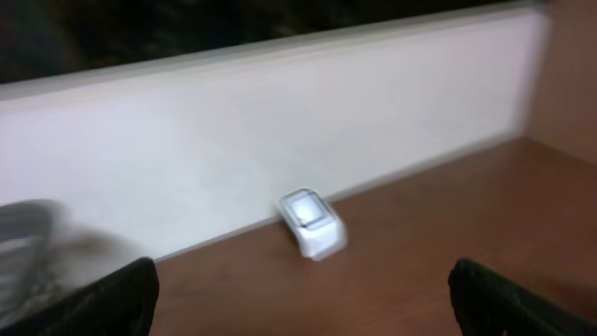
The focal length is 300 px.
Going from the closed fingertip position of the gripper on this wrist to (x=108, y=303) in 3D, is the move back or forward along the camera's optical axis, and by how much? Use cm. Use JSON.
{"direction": "back", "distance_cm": 2.0}

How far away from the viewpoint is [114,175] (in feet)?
1.698

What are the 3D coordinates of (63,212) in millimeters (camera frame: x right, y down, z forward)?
(-404, 74, 512)

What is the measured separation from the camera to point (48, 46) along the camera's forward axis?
1.561 ft

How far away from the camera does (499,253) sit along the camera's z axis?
23.29 inches

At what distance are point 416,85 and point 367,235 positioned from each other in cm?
36.5

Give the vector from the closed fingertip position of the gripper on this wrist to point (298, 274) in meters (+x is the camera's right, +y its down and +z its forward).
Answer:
(-0.001, 0.171, 0.490)

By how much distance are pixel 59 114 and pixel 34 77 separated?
0.281ft

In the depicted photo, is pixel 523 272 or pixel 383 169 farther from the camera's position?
pixel 383 169

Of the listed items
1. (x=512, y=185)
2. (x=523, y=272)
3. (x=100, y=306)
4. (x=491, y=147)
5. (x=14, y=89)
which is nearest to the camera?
(x=100, y=306)

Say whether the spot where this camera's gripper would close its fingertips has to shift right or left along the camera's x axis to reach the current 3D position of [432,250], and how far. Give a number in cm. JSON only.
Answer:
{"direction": "right", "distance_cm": 26.9}

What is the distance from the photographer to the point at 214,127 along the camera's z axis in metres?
0.551

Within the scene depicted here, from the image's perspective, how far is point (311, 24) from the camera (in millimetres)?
638

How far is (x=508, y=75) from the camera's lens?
83.0cm

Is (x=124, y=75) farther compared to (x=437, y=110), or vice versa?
(x=437, y=110)

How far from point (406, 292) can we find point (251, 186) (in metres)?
0.362

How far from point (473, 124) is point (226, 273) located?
77.4 centimetres

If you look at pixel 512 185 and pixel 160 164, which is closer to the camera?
pixel 160 164

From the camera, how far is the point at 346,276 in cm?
57.5

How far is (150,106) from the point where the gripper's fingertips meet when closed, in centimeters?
48.5

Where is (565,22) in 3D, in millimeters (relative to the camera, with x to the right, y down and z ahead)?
(679, -373, 768)

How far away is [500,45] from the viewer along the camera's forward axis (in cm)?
76.0

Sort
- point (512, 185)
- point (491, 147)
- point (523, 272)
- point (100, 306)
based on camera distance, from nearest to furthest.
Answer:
point (100, 306)
point (523, 272)
point (512, 185)
point (491, 147)

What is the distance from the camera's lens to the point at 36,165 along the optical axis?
0.466m

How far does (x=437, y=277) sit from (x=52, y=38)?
0.767 meters

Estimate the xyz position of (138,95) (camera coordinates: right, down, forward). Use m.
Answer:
(-0.257, -0.116, 0.478)

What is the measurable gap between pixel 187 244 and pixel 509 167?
870mm
